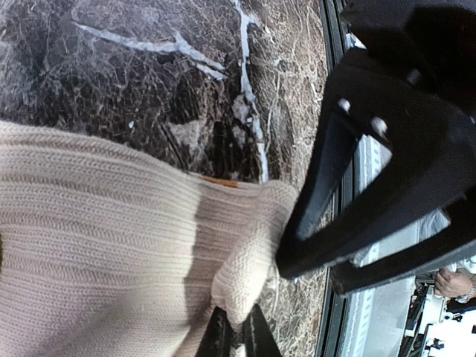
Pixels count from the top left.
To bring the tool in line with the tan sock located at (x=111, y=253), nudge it left.
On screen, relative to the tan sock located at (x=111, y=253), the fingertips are lower.
